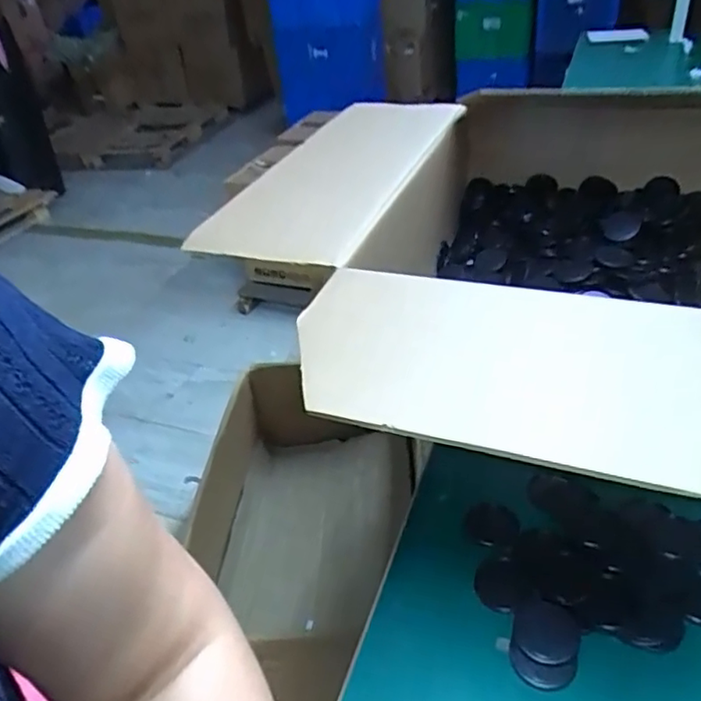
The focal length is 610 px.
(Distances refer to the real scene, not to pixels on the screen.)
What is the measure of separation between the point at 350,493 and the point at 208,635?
1.103 metres

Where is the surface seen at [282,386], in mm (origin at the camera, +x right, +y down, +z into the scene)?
(-163, 86, 1463)

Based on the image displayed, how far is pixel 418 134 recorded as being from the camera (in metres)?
1.077

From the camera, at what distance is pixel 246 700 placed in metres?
0.268

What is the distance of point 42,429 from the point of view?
0.199 meters

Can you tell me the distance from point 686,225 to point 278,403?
945mm

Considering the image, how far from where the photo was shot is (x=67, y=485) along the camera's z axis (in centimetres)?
20.2

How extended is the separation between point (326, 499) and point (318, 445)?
0.552 feet

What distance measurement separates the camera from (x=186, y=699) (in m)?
0.257

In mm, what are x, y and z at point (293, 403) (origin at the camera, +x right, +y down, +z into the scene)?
(-140, 130, 1476)

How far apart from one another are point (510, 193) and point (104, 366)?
0.943 metres

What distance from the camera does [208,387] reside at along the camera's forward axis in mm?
2121

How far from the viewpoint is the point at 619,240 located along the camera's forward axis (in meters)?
0.917

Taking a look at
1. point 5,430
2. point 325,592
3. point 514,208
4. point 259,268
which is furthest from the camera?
point 259,268

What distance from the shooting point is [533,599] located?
52.9 centimetres

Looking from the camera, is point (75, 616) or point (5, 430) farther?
point (75, 616)

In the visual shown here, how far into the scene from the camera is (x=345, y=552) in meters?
1.286

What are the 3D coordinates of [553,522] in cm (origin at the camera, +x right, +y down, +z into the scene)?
(19.7, 16.8, 58.9)

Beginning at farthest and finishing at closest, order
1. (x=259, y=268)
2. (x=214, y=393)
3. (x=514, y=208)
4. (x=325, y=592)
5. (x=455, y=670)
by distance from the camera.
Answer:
(x=259, y=268) → (x=214, y=393) → (x=325, y=592) → (x=514, y=208) → (x=455, y=670)

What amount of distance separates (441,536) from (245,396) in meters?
0.992

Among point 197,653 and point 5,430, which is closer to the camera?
point 5,430

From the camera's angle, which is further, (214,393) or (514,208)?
(214,393)

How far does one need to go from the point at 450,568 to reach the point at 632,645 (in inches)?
6.20
